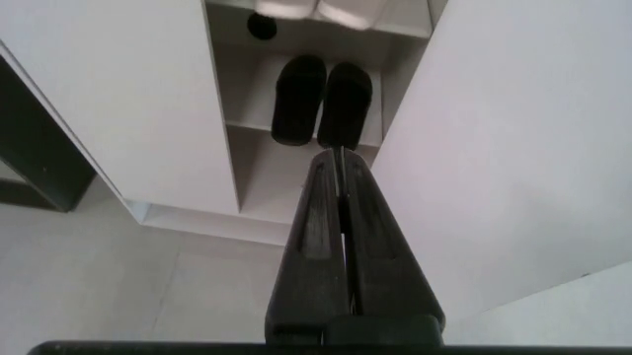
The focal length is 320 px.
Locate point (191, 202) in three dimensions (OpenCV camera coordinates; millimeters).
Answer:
(-285, 62, 743)

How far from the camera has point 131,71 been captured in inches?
17.92

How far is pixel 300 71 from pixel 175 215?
0.49 meters

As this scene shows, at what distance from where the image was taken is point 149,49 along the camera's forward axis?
0.42m

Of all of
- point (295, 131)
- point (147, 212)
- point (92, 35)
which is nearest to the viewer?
point (92, 35)

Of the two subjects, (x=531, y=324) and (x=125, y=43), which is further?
(x=531, y=324)

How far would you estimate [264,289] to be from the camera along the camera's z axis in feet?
2.48

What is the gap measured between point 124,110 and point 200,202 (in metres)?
0.28

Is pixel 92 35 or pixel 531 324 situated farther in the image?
pixel 531 324

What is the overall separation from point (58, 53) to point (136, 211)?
450 millimetres

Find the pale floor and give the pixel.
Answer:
[129,286]

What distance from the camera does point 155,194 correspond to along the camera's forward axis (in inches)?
29.11

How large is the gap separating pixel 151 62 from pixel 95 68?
3.63 inches

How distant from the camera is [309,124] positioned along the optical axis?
0.61 meters

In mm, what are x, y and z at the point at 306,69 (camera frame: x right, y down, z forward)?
(-15, -203, 612)

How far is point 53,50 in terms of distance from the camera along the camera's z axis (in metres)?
0.44

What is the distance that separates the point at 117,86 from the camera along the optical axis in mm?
480

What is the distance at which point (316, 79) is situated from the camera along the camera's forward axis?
1.988 feet
